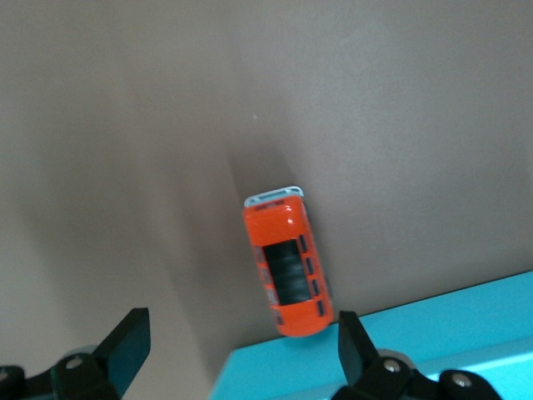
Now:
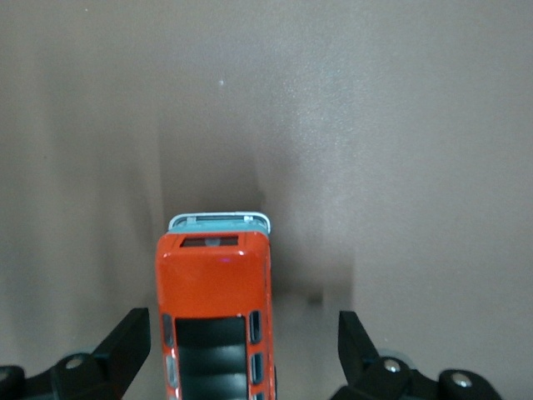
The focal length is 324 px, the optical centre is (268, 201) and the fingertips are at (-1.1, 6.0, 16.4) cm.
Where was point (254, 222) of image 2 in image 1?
[292, 192]
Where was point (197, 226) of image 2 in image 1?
[260, 200]
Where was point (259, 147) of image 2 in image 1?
[285, 148]
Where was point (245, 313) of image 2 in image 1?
[295, 237]
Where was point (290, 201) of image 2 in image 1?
[311, 175]
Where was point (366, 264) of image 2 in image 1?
[374, 201]
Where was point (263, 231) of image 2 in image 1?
[298, 195]
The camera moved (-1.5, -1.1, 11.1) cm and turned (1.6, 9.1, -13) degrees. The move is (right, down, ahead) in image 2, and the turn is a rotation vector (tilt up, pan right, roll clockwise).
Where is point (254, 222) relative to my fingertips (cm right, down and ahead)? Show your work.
In image 1: (292, 192)
Lens distortion: small, but the parallax is too slight for a reliable depth
Depth by eye ≈ 15.6 cm
Right of the camera = (x − centre x) × depth ÷ focal length = (254 − 268) × 15.6 ÷ 324 = -0.7 cm
Down from the camera = (y − centre y) × depth ÷ focal length = (222 − 201) × 15.6 ÷ 324 = 1.0 cm
Offset = (right, down, depth) − fingertips = (-0.7, 1.0, 15.6) − (-1.1, 6.0, 16.4) = (0.4, -5.0, -0.8) cm
Is that point where the fingertips would close? no
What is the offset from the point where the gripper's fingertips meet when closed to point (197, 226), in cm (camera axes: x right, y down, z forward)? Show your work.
In image 1: (260, 200)
Lens distortion: small
Without the rotation = (260, 200) rotated by (-1.6, -9.1, 13) degrees = (208, 201)
Parallax in y = 201 − 226 = -25 px
Pixels from centre = 201 − 201 = 0 px
Depth = (focal length × move down − pixels from centre × move ahead) ÷ parallax = (324 × (-1.1) − 0 × 11.1) ÷ (-25) = (-356.4 − 0) ÷ (-25) = -356.4 ÷ (-25) = 14.3 cm
Right of the camera = (x − centre x) × depth ÷ focal length = (197 − 268) × 14.3 ÷ 324 = -3.1 cm
Down from the camera = (y − centre y) × depth ÷ focal length = (226 − 201) × 14.3 ÷ 324 = 1.1 cm
Offset = (right, down, depth) − fingertips = (-3.1, 1.1, 14.3) − (-1.1, 6.0, 16.4) = (-2.0, -4.9, -2.1) cm
Is that point where the fingertips would close? no
